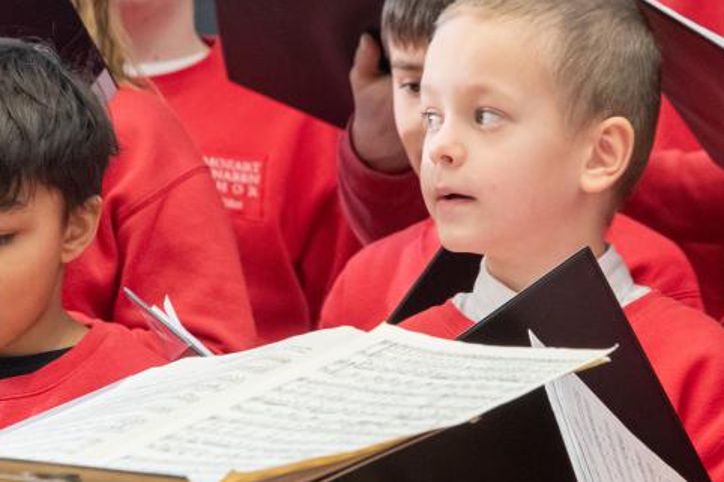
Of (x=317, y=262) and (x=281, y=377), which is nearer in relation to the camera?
(x=281, y=377)

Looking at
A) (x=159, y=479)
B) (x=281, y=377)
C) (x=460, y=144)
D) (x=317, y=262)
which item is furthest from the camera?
(x=317, y=262)

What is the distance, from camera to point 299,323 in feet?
18.5

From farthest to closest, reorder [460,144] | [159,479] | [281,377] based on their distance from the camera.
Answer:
[460,144], [281,377], [159,479]

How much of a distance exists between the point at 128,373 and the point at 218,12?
117 cm

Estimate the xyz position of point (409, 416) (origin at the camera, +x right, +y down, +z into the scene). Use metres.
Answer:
(0.03, 0.11, 2.56)

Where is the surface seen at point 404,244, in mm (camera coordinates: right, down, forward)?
(53, 4, 5015)

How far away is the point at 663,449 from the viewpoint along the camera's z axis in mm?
3319

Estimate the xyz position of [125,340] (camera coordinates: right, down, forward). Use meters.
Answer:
(-0.26, 0.11, 4.38)

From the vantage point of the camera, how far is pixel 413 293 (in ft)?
14.3

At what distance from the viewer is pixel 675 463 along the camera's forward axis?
3326 millimetres

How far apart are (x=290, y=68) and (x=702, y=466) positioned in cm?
213

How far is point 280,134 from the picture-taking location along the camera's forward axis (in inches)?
236

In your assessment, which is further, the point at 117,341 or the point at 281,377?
the point at 117,341

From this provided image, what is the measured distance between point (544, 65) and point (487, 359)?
1.53 metres

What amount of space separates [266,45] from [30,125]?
3.66ft

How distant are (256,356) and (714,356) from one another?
1.04 meters

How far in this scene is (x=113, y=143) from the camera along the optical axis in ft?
15.0

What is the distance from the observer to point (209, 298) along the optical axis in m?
4.93

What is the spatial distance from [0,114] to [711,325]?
0.81 metres

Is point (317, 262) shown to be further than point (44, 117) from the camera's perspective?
Yes

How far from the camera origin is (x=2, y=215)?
4.28m

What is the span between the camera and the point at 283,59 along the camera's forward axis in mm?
5432
